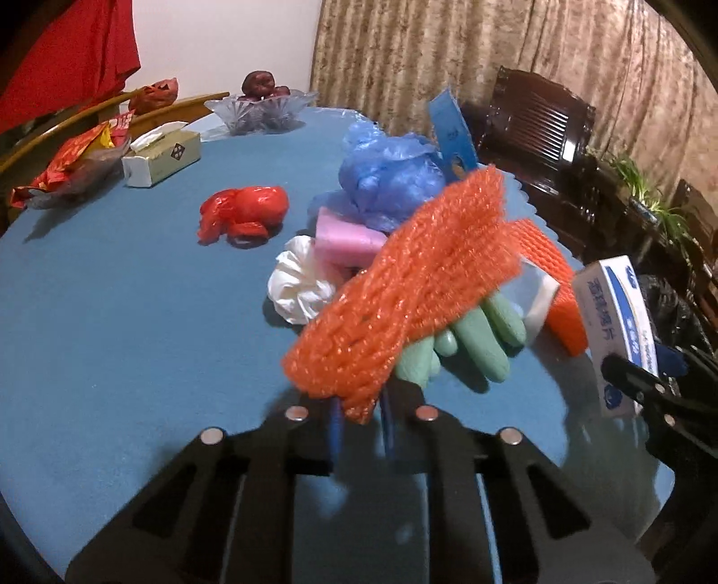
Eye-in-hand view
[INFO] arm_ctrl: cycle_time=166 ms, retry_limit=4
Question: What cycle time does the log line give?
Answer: The log line gives a cycle time of 166 ms.

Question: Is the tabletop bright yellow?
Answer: No, it's blue.

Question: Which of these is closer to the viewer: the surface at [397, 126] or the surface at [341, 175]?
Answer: the surface at [341, 175]

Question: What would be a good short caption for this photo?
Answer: Gripper at a cluttered blue table

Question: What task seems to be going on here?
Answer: A gripper seems to be picking up an orange foam net from a pile of items on a table.

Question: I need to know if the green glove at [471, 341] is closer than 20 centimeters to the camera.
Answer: yes

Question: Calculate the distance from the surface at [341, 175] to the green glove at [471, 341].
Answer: 12 centimeters

